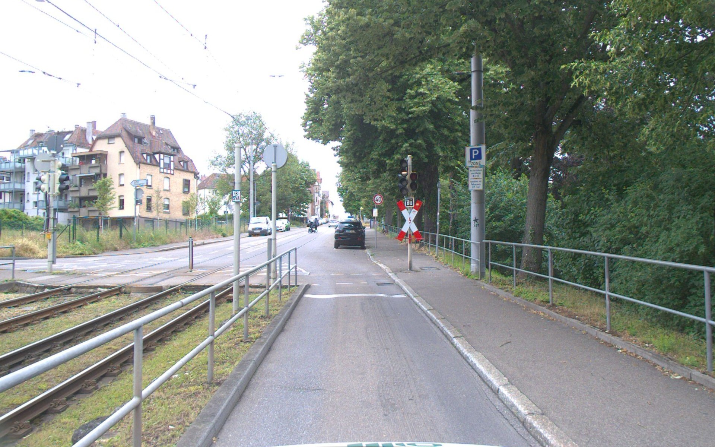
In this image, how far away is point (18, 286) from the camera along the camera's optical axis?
16.5m

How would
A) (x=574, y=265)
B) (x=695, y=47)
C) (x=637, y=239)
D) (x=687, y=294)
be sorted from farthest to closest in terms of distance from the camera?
(x=574, y=265), (x=637, y=239), (x=687, y=294), (x=695, y=47)

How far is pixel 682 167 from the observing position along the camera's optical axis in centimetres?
892

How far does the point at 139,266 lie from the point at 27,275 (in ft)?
15.3

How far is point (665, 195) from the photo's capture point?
30.3ft

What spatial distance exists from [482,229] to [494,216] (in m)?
0.77

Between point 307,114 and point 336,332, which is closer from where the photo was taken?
point 336,332

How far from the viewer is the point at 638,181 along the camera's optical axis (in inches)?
377

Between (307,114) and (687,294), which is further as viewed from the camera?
(307,114)

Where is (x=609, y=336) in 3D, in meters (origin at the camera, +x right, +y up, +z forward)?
(2.93, -1.32, 7.15)

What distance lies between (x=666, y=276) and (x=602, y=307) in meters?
2.55

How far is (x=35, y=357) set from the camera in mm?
8887

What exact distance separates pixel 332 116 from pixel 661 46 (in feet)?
75.3

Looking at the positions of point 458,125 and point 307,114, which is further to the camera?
point 307,114

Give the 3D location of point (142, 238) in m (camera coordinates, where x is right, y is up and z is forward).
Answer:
(-12.96, -1.02, 35.28)

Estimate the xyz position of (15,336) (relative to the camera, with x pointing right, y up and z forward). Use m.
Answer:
(-6.16, -1.97, 10.64)

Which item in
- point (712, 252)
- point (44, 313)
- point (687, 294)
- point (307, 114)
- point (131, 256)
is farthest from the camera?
point (307, 114)

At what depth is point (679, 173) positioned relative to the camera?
325 inches

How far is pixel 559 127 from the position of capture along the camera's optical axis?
1367cm

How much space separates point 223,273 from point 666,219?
14705 millimetres

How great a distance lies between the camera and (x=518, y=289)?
1128 centimetres

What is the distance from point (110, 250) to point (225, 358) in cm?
2683

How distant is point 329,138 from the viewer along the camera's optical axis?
30465 mm
